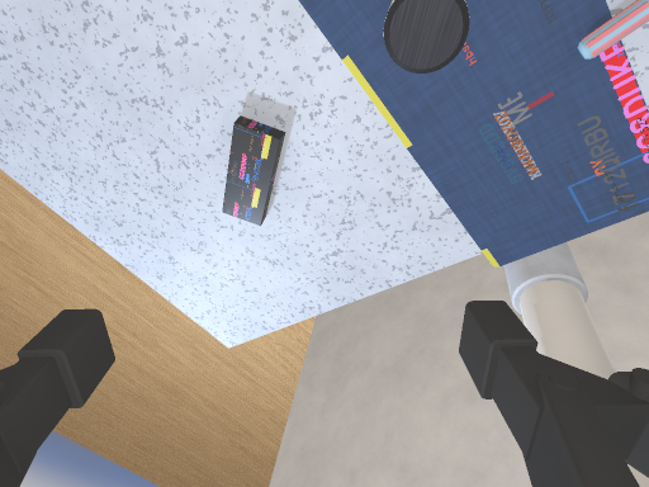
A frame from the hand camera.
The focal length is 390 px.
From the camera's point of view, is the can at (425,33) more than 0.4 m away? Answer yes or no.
no
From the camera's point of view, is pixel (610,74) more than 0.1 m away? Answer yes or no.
yes
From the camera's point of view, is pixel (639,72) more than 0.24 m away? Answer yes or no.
yes
